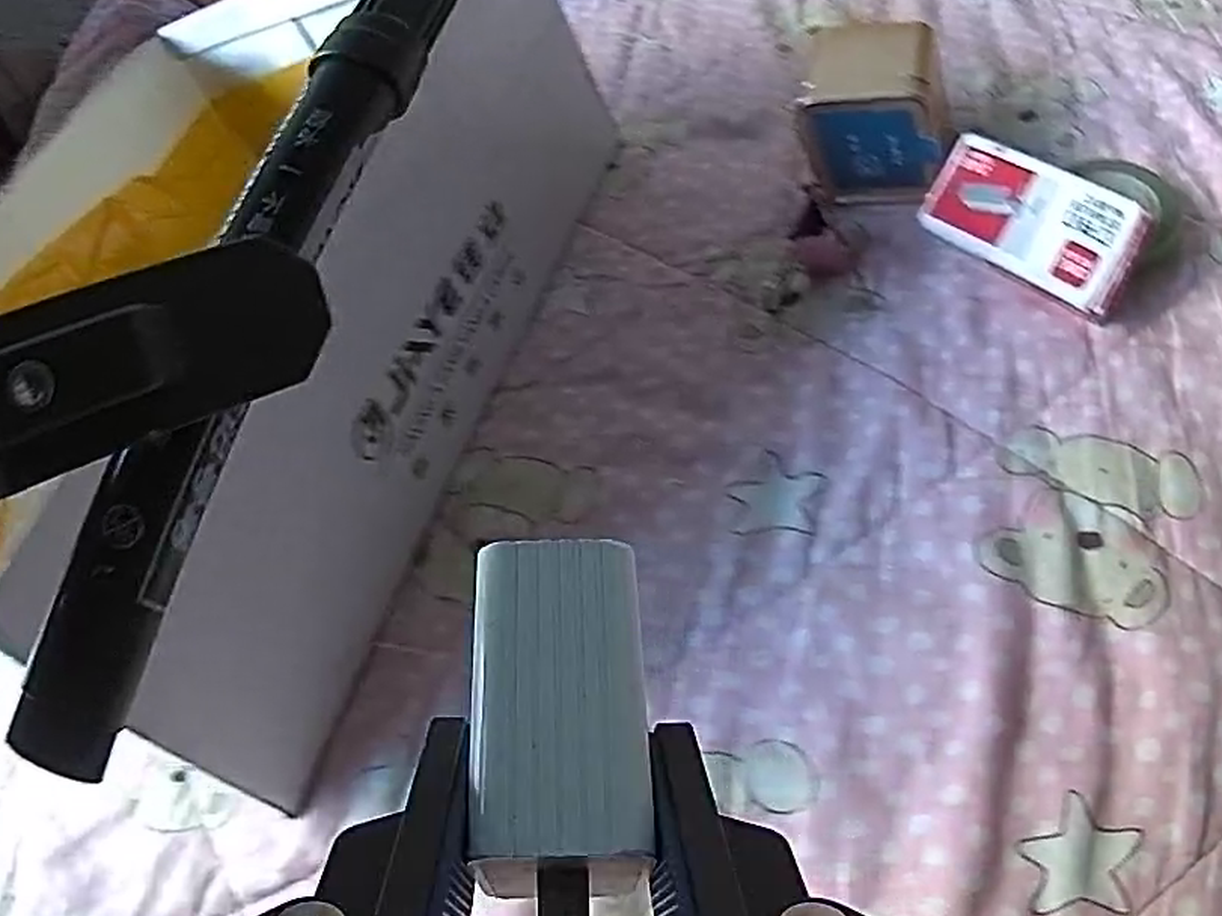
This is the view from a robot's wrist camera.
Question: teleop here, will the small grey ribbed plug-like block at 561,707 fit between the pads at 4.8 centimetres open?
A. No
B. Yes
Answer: B. Yes

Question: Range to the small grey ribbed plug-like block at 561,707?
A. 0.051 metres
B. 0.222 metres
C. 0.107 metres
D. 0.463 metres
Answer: C. 0.107 metres

